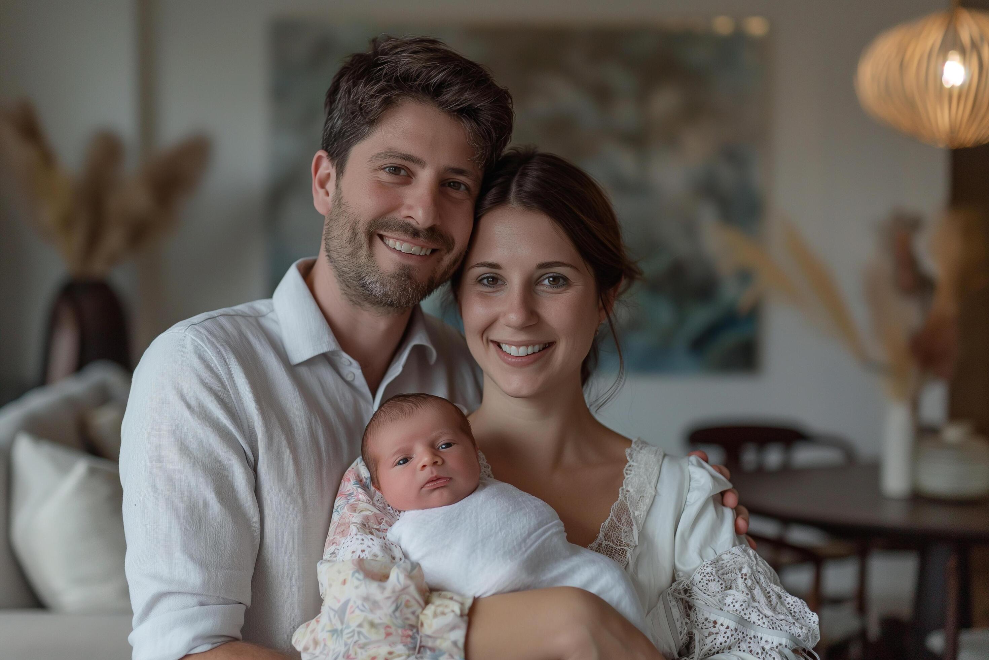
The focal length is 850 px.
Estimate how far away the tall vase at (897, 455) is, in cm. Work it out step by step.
Edge pixels: (900, 401), (896, 498)
Physical size ~ 36.4 cm
Size in the image = sqrt((900 - 896)**2 + (498 - 401)**2) = 97 px
Depth = focal length * physical size / size in the image = 850 * 36.4 / 97 = 319.0 cm
